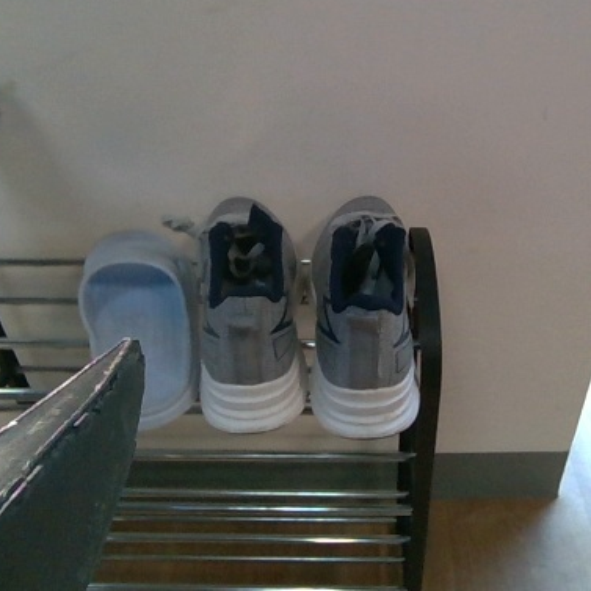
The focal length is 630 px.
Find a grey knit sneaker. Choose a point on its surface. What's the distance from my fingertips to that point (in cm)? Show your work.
Where the fingertips would meet: at (402, 362), depth ≈ 10.0 cm
Grey knit sneaker: at (253, 386), depth ≈ 51.1 cm
Ahead = object depth - fingertip depth = 51.1 - 10.0 = 41.1 cm
Right of the fingertips ≈ -9.0 cm
Down from the fingertips ≈ 11.2 cm
Total distance = sqrt(ahead^2 + right^2 + down^2) = sqrt(41.1^2 + (-9.0)^2 + 11.2^2) = 43.5 cm
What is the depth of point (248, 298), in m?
0.498
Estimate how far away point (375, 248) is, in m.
0.509
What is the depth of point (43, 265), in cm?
69.4
